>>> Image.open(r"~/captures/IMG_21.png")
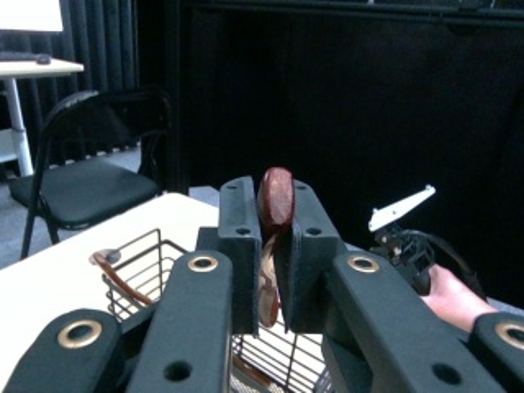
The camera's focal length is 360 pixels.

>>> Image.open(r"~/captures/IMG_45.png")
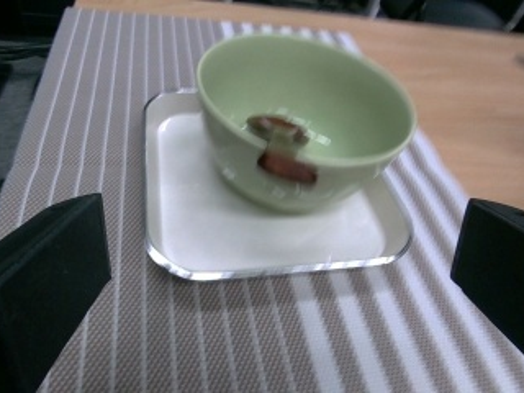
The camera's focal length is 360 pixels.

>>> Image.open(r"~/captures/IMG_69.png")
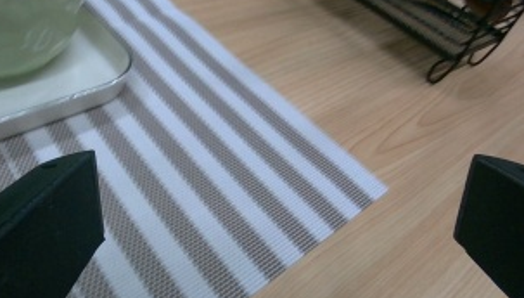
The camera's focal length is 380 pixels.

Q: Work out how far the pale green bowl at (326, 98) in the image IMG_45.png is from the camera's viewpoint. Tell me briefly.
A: 25.1 centimetres or so.
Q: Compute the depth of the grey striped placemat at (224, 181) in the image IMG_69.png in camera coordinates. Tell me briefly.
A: The camera is 20.2 centimetres from the grey striped placemat at (224, 181) in the image IMG_69.png.
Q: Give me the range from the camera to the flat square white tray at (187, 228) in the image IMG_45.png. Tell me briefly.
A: That's 19.9 centimetres.
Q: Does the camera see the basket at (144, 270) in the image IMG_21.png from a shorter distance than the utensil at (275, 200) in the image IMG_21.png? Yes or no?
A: No.
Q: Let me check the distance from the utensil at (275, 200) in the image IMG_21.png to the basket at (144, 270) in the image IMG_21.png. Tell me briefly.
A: Roughly 47.1 centimetres.
